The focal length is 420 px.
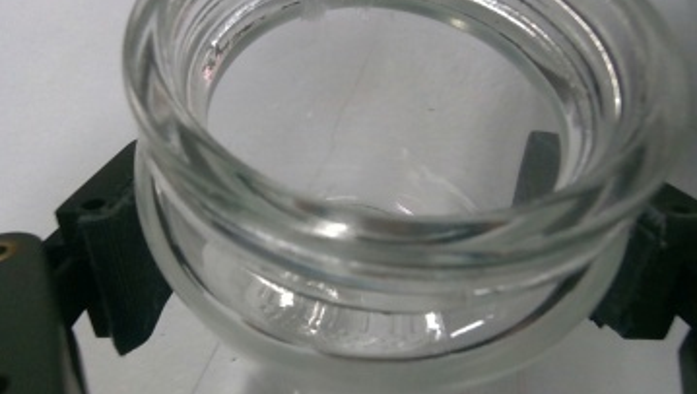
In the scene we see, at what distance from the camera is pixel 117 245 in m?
0.073

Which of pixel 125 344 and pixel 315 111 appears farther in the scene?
pixel 315 111

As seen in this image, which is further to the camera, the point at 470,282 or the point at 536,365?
the point at 536,365

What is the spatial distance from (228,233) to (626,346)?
0.599 ft

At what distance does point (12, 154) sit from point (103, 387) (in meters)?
0.121

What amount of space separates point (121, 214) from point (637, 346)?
20.3cm

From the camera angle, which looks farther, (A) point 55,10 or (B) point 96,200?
(A) point 55,10

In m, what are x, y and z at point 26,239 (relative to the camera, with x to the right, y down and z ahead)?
(-0.054, 0.007, 0.068)

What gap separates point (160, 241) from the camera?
0.078m

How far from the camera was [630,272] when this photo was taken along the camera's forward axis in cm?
7.9

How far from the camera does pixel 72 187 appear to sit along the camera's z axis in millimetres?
187

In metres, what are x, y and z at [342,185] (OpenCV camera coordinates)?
(-0.003, -0.006, 0.198)

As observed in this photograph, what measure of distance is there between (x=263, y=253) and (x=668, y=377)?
0.189 meters

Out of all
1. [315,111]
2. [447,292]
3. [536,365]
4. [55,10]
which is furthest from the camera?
[55,10]

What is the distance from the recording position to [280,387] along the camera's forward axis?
6.21 inches

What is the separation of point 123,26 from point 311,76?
0.393ft

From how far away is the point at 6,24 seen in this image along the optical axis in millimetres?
231

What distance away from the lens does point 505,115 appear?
223 millimetres

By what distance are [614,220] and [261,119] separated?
16.7 centimetres

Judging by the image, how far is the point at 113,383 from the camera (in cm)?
15.2

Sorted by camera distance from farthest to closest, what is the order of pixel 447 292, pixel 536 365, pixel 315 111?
pixel 315 111 → pixel 536 365 → pixel 447 292

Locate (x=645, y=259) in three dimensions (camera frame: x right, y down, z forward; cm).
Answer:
(5.2, 1.1, 7.5)

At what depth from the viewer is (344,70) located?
0.225 m
